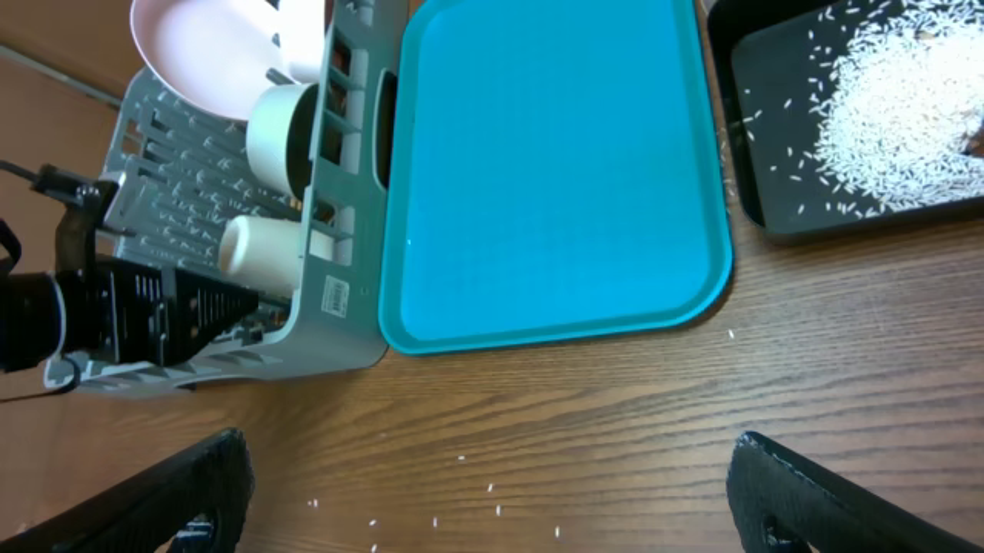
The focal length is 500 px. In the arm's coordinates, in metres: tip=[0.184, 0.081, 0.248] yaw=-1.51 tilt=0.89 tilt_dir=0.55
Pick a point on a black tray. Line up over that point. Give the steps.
Black tray: pixel (760, 29)
Going straight down, the gripper lands at: (702, 448)
Offset right in the image ≈ 0.078 m
Offset up in the image ≈ 0.289 m
Image right, in the arm's axes = (cos(yaw), sin(yaw)) = (cos(-1.51), sin(-1.51)) = (0.061, -0.998)
Image up, in the arm's axes = (-sin(yaw), cos(yaw)) = (0.998, 0.061)
Move = offset right × image right + offset up × image up = 0.078 × (0.061, -0.998) + 0.289 × (0.998, 0.061) = (0.293, -0.060) m
New position = tip + move = (0.184, 0.081) + (0.293, -0.060) = (0.477, 0.021) m
Length of the move = √(0.293² + (-0.060)²) = 0.299 m
Lined up already (within 0.02 m)? 0.299 ≥ 0.02, so no
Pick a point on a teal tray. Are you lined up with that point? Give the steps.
Teal tray: pixel (558, 240)
Going straight down, the gripper lands at: (702, 448)
Offset right in the image ≈ -0.089 m
Offset up in the image ≈ 0.159 m
Image right, in the arm's axes = (cos(yaw), sin(yaw)) = (cos(-1.51), sin(-1.51)) = (0.061, -0.998)
Image up, in the arm's axes = (-sin(yaw), cos(yaw)) = (0.998, 0.061)
Move = offset right × image right + offset up × image up = -0.089 × (0.061, -0.998) + 0.159 × (0.998, 0.061) = (0.153, 0.099) m
New position = tip + move = (0.184, 0.081) + (0.153, 0.099) = (0.337, 0.180) m
Length of the move = √(0.153² + 0.099²) = 0.182 m
Lined up (within 0.02 m)? 0.182 ≥ 0.02, so no
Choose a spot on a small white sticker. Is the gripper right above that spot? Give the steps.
Small white sticker: pixel (335, 286)
Going straight down, the gripper lands at: (702, 448)
Offset right in the image ≈ -0.270 m
Offset up in the image ≈ 0.132 m
Image right, in the arm's axes = (cos(yaw), sin(yaw)) = (cos(-1.51), sin(-1.51)) = (0.061, -0.998)
Image up, in the arm's axes = (-sin(yaw), cos(yaw)) = (0.998, 0.061)
Move = offset right × image right + offset up × image up = -0.270 × (0.061, -0.998) + 0.132 × (0.998, 0.061) = (0.115, 0.278) m
New position = tip + move = (0.184, 0.081) + (0.115, 0.278) = (0.299, 0.359) m
Length of the move = √(0.115² + 0.278²) = 0.301 m
Lined up (within 0.02 m)? 0.301 ≥ 0.02, so no
